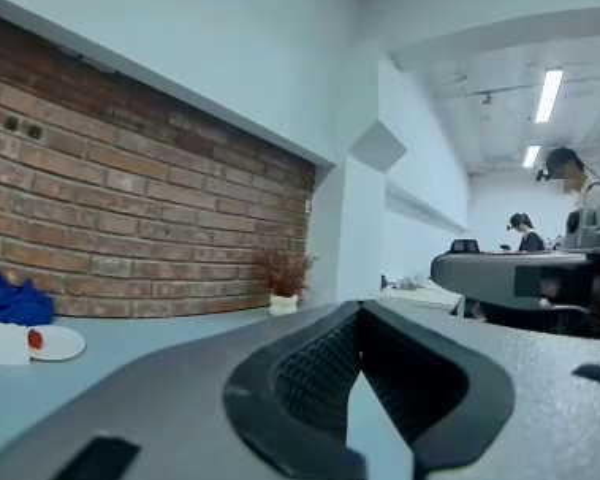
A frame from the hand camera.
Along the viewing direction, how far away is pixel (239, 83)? Its depth is about 0.700 m.
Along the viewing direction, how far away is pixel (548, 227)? Its depth is about 3.164 m.
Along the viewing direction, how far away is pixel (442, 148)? Its depth is about 2.656 m.
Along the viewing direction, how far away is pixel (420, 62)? Its depth is about 1.032 m.
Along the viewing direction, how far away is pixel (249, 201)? Its depth is about 0.950 m.
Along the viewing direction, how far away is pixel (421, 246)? Its depth is about 2.525 m.
